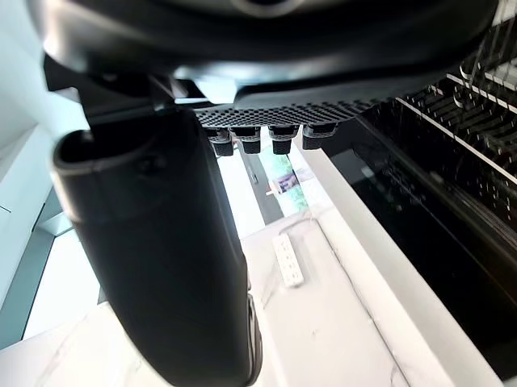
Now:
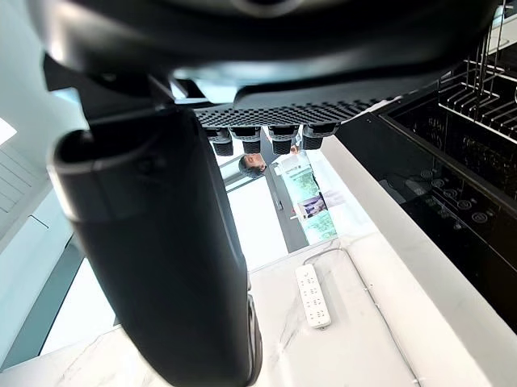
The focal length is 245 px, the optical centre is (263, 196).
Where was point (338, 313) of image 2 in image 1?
[310, 273]
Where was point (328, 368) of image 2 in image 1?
[302, 318]
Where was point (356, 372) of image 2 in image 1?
[325, 319]
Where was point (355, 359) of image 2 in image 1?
[324, 309]
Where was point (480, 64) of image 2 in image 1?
hidden
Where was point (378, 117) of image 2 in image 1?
hidden
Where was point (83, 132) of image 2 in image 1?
on the gripper
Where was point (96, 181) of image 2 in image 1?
on the gripper
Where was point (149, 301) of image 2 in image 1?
on the gripper
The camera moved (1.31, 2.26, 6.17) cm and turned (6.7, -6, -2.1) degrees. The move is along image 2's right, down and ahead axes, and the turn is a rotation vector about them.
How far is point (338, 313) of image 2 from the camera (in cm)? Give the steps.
Same point in image 1: (310, 273)
Lens distortion: small
Without the rotation = (310, 273) rotated by (-6.7, 6, 2.1) degrees = (337, 311)
Disparity in y = 311 - 313 = -2 px, too small to triangulate
Depth by eye: about 81.0 cm
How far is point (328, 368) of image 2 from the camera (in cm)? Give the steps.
Same point in image 1: (302, 318)
Lens distortion: small
Without the rotation = (302, 318) rotated by (-6.7, 6, 2.1) degrees = (327, 362)
Disparity in y = 362 - 368 = -6 px, too small to triangulate
Depth by eye: about 71.7 cm
